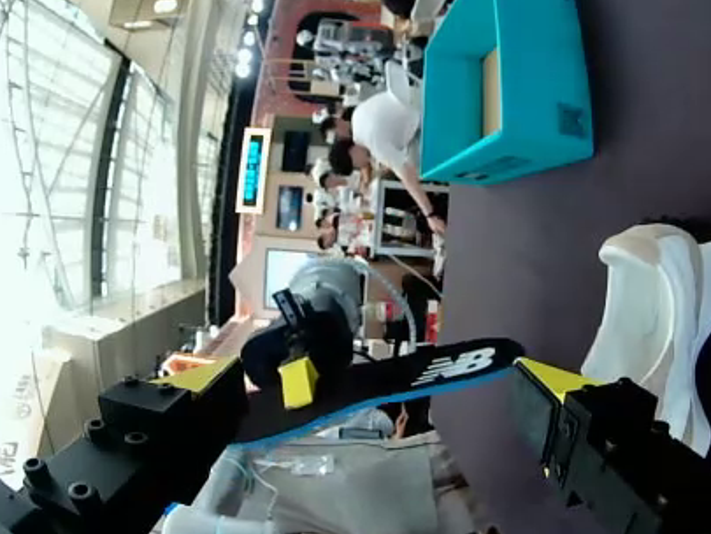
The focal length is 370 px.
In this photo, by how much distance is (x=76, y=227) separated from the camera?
4853 mm

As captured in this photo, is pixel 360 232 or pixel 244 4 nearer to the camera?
pixel 360 232

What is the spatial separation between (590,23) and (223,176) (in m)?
7.416

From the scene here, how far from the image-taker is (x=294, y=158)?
22.542 feet

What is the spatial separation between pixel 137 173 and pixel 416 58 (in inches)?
207.94

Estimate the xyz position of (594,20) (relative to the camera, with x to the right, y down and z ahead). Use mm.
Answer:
(314, -319, 330)

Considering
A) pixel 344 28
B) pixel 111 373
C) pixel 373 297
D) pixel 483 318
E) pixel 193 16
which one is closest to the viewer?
pixel 483 318

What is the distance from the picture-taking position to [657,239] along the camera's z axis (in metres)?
0.204

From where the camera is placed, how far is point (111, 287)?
5716 millimetres

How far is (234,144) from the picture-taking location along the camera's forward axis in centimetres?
681.1

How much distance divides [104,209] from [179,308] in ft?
7.857

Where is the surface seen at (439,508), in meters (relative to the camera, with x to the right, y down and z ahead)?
(0.228, 0.710, 0.891)

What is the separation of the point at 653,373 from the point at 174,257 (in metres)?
7.881

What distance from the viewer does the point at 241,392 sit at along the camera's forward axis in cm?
11.3

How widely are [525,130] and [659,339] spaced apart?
0.875ft

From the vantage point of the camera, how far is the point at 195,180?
6.639 meters

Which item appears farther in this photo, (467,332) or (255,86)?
(255,86)

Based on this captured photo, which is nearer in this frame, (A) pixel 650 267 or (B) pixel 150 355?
(A) pixel 650 267

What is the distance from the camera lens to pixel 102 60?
4.754m

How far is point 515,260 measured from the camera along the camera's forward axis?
0.596 meters

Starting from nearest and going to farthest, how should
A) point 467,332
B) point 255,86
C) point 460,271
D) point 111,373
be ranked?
point 467,332
point 460,271
point 111,373
point 255,86

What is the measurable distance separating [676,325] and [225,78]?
7.591 metres

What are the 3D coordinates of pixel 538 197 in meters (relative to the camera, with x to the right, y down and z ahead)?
(0.286, -0.105, 0.523)
